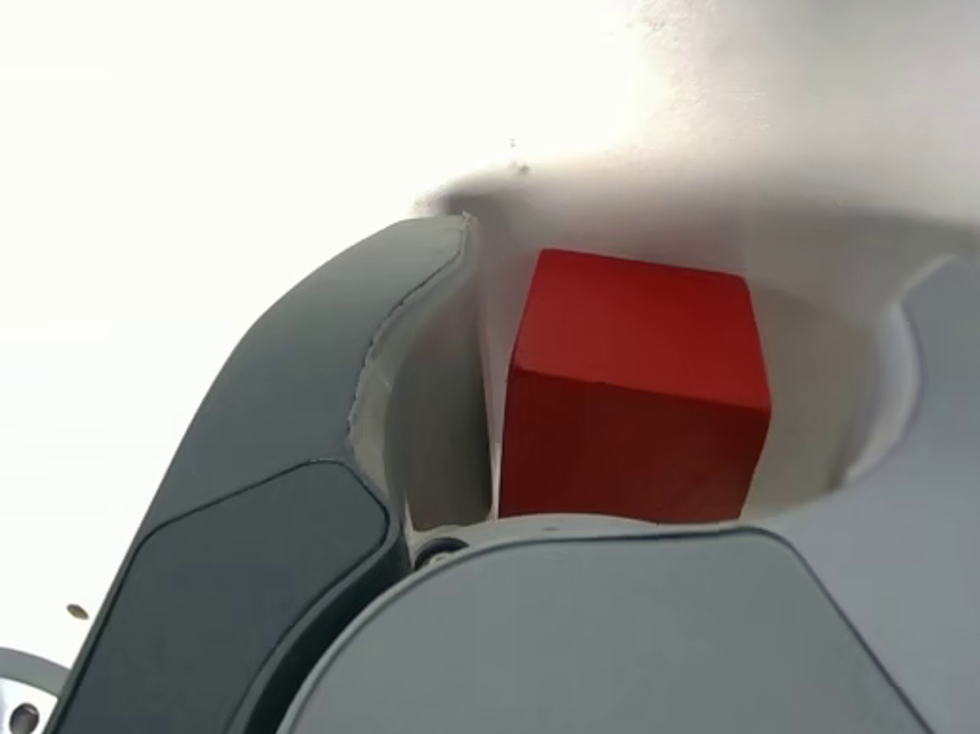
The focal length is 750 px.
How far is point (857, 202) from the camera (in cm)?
12.9
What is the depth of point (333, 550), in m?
0.067
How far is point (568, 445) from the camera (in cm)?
12.0
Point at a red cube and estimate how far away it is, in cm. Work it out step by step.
Pixel: (638, 404)
Edges: (509, 380), (769, 403)
Span in pixels = sqrt((769 - 509)^2 + (403 - 380)^2) = 261 px
Real span ≈ 3.9 cm
Depth = focal length * real span / span in pixels = 750 * 3.9 / 261 = 11.2 cm
